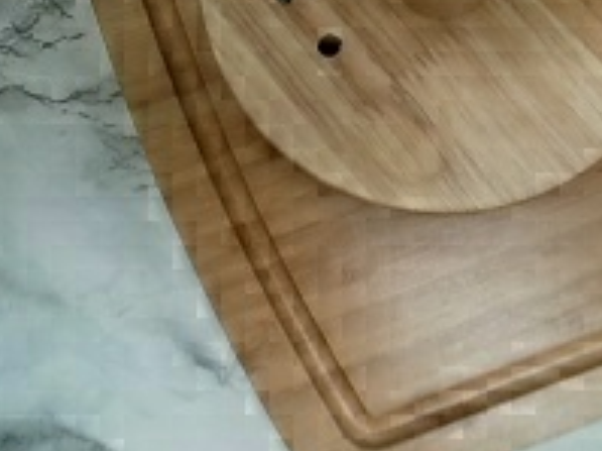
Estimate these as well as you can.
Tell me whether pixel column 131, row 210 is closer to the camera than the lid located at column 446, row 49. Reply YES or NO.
NO.

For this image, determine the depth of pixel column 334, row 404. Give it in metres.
~0.29 metres.

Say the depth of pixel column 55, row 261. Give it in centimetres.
~31 centimetres.

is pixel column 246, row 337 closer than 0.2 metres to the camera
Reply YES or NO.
NO.

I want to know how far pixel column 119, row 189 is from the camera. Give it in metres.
~0.31 metres.

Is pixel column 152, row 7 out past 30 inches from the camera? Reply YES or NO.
NO.

